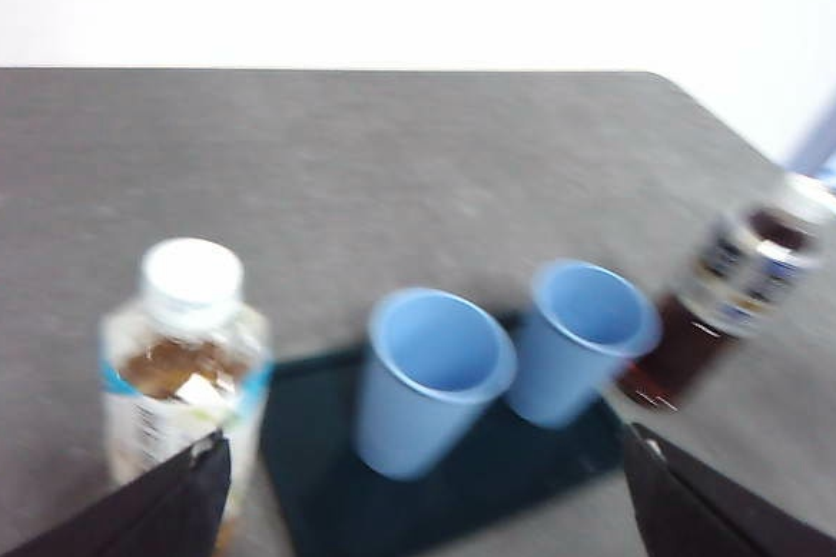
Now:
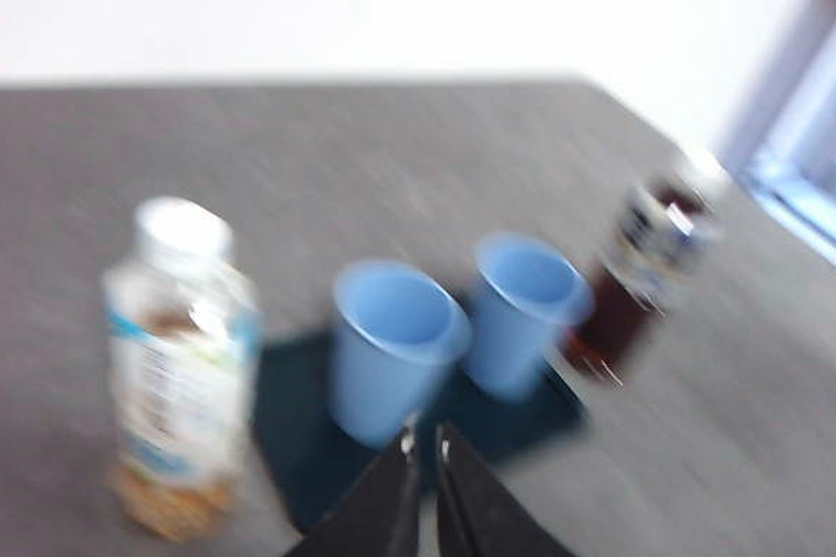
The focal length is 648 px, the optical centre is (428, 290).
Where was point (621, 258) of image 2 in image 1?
[700, 290]
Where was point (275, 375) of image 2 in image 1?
[300, 400]
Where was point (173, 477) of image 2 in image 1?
hidden
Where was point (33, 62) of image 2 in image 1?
[64, 39]
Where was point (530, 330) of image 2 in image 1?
[585, 363]
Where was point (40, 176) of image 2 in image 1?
[64, 165]
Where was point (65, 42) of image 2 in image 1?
[97, 19]
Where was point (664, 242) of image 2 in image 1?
[753, 277]
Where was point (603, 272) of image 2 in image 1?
[673, 301]
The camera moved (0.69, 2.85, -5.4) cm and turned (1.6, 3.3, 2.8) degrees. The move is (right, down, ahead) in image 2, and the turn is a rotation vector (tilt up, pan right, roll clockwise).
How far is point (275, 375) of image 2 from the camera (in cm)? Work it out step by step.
In image 1: (300, 400)
Lens distortion: small
With the camera's turn undone = (300, 400) rotated by (-1.6, -3.3, -2.8) degrees = (266, 427)
Parallax in y = 427 - 375 = 52 px
Pixels from centre = 427 - 290 = 137 px
Depth = (focal length * move down - pixels from centre * move ahead) / parallax = (648 * 2.85 - 137 * (-5.4)) / 52 = (1846.8 - (-739.8)) / 52 = 2586.6 / 52 = 49.7 cm
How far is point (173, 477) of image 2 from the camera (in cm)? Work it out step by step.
In image 1: hidden, so can't triangulate
Depth by eye ~ 35.9 cm
